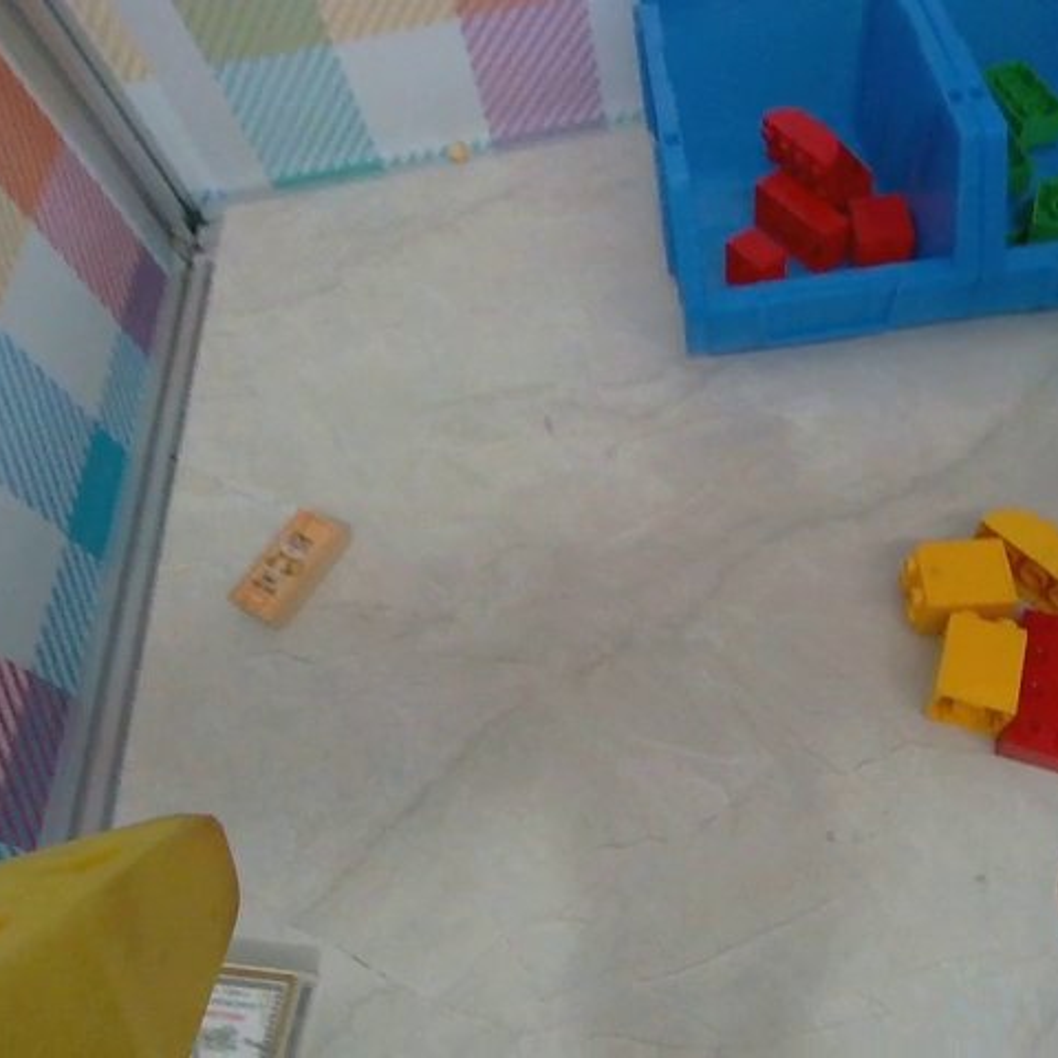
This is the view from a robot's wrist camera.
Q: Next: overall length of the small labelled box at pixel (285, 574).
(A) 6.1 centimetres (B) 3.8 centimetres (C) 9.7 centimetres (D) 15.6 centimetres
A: A
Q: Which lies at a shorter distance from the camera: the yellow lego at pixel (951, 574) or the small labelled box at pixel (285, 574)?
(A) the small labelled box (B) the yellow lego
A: B
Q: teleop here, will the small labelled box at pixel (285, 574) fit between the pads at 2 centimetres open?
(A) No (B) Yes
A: A
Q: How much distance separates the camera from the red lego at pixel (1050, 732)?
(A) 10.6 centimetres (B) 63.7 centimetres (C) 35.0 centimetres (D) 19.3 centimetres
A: C
